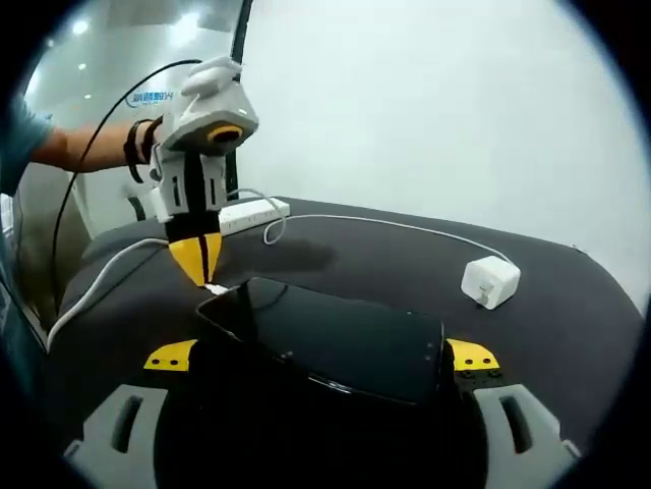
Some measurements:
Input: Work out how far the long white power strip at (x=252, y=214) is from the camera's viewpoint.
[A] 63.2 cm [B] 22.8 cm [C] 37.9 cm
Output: C
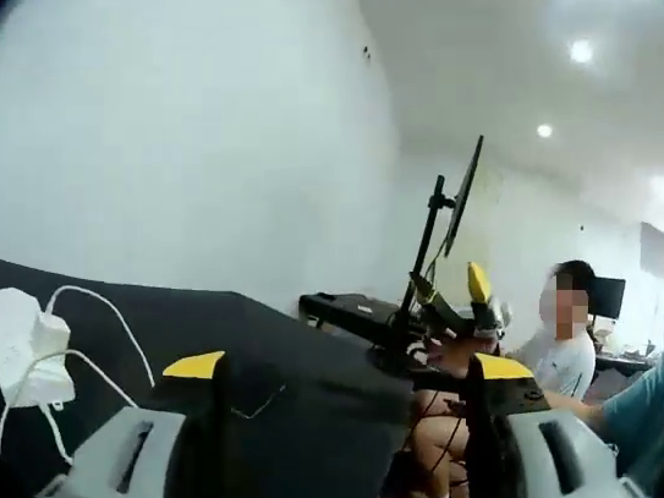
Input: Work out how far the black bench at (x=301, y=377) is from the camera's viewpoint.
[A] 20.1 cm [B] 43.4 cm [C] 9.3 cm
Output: B
